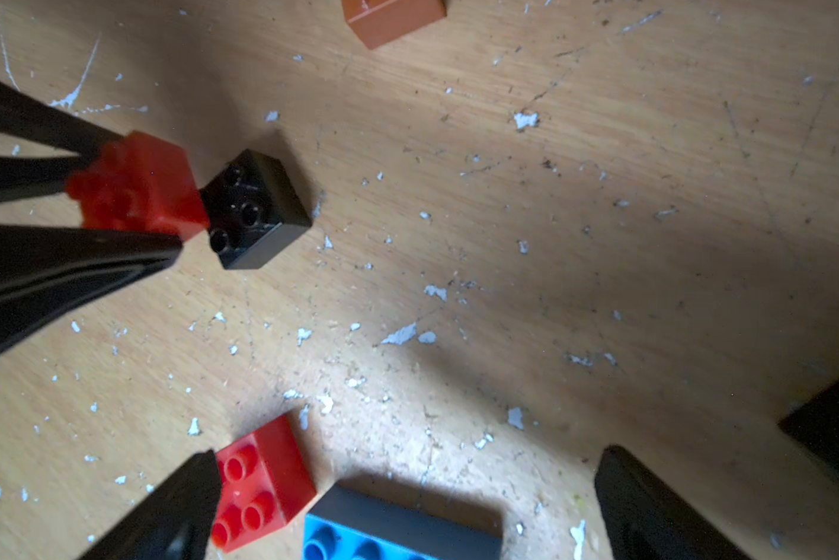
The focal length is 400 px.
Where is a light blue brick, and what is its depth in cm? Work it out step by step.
Position in the image: (384, 552)
Edge pixels: (304, 544), (500, 544)
Size in the image = 500 - 304 = 196 px
Physical size: about 6.3 cm
Depth = focal length * physical size / size in the image = 400 * 6.3 / 196 = 12.9 cm
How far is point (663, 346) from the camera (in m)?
0.12
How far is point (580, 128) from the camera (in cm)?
12.7
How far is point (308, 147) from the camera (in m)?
0.16
